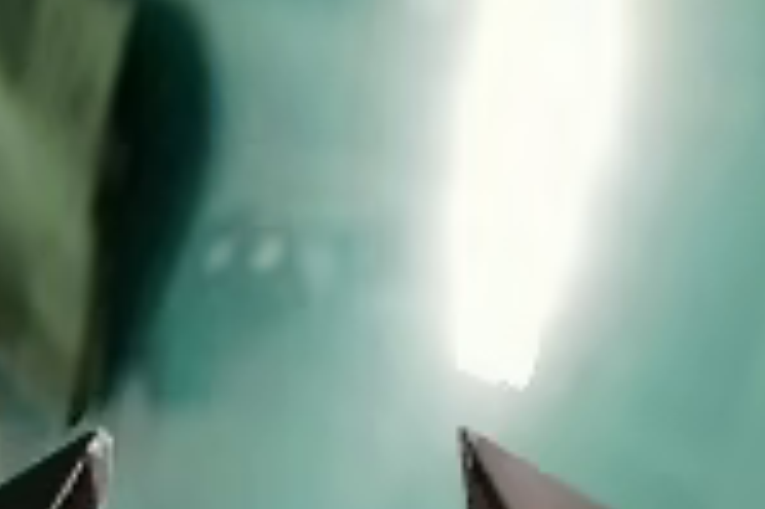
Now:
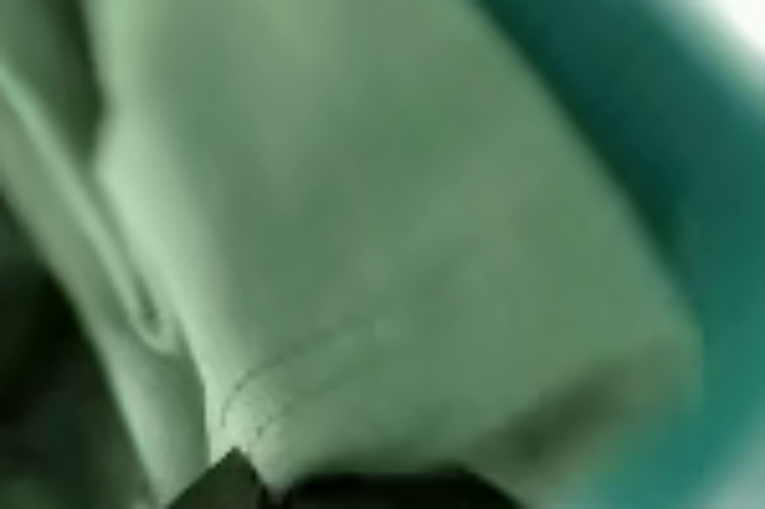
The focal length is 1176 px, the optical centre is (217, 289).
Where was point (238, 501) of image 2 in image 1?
on the gripper
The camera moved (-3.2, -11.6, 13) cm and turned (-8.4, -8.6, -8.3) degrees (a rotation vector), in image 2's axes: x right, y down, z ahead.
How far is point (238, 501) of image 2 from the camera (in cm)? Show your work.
In image 1: it moves with the camera, so can't triangulate
Estimated depth: about 14.2 cm
